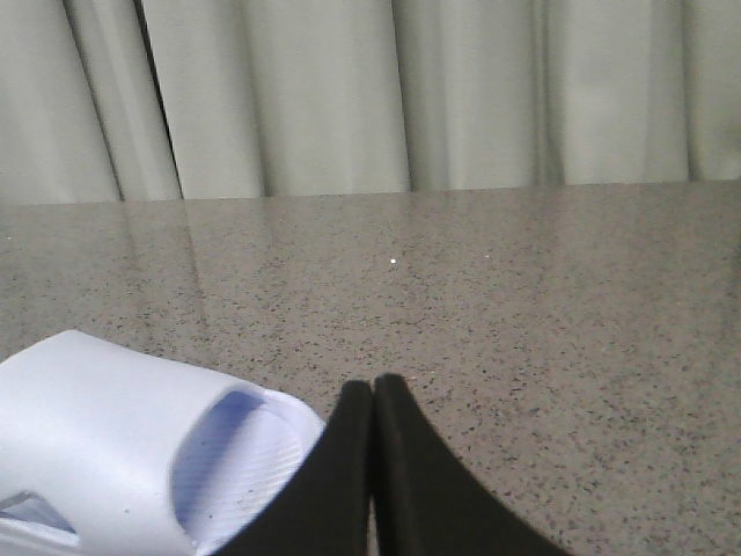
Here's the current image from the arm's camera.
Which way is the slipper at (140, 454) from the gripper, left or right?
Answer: left
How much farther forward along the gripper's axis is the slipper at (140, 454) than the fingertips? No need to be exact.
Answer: 6 cm
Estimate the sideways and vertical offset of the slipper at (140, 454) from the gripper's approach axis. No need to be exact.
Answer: left by 8 cm / down by 5 cm
